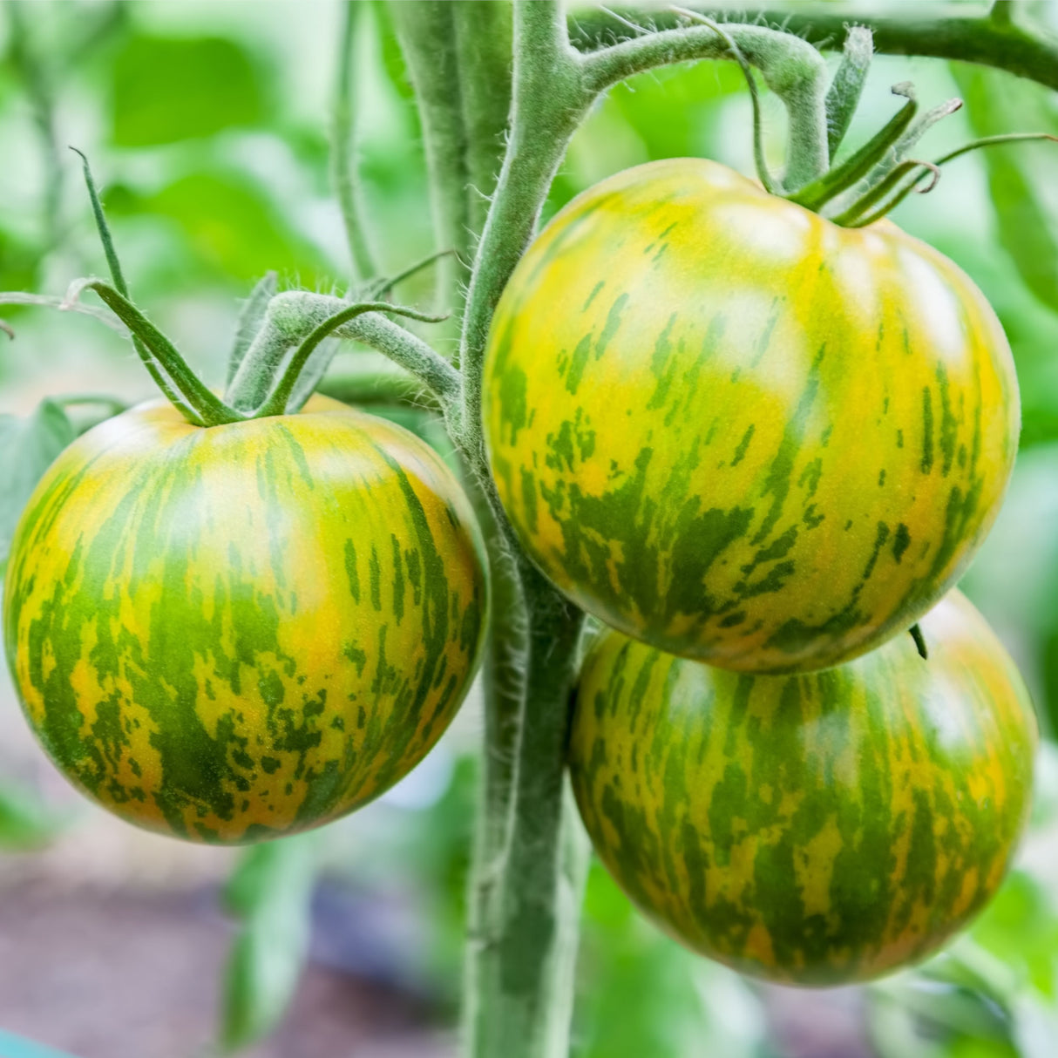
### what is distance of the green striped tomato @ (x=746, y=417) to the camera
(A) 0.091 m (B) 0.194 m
(B)

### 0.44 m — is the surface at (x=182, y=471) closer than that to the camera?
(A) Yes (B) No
(A)

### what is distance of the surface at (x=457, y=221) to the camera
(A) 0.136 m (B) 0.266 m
(B)

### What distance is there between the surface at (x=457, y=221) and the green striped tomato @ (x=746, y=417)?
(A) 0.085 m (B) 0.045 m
(A)

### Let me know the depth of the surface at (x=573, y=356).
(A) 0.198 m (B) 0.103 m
(A)

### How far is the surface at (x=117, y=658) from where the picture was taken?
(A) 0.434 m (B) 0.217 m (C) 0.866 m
(B)

